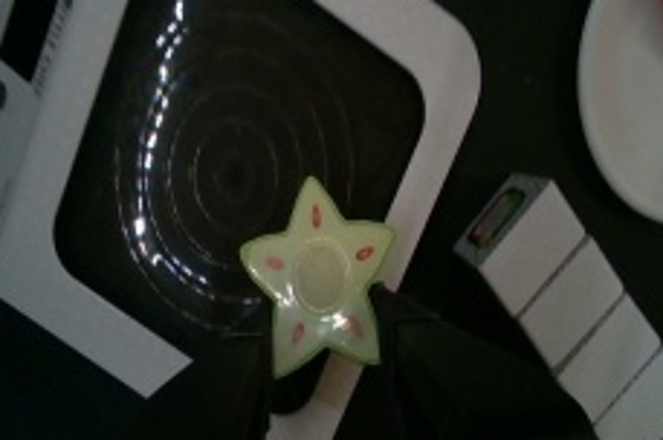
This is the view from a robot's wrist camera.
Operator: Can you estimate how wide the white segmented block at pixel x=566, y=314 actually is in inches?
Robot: 0.8 inches
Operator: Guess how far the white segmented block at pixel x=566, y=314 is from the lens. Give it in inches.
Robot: 6.8 inches
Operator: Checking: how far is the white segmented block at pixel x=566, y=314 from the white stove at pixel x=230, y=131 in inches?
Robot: 5.8 inches
